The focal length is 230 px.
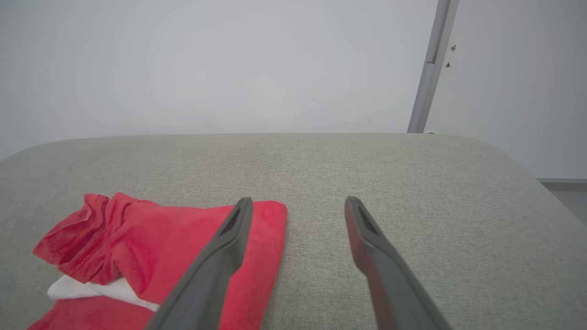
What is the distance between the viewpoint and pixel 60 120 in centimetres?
68.5

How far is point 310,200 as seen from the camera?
28.2cm

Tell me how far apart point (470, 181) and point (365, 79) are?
0.346m

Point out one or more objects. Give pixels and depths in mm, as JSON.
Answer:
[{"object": "garment", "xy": [152, 248], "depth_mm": 184}]

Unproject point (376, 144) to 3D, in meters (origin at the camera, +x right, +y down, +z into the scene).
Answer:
(0.149, -0.034, 0.395)

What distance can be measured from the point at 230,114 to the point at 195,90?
109 mm

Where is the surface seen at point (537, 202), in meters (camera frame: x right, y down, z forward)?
(0.308, 0.049, 0.268)

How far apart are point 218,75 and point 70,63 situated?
0.409m

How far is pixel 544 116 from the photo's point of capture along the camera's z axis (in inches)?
22.38

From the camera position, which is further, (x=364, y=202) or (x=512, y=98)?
(x=512, y=98)

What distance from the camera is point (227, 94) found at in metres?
0.603

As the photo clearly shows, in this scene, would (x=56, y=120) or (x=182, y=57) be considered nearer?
(x=182, y=57)

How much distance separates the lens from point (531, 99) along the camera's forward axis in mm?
546

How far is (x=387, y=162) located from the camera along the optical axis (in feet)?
1.132

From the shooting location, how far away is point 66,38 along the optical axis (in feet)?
1.778

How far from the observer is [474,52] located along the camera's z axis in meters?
0.499

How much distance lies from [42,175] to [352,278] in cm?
56.4

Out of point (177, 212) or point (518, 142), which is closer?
point (177, 212)
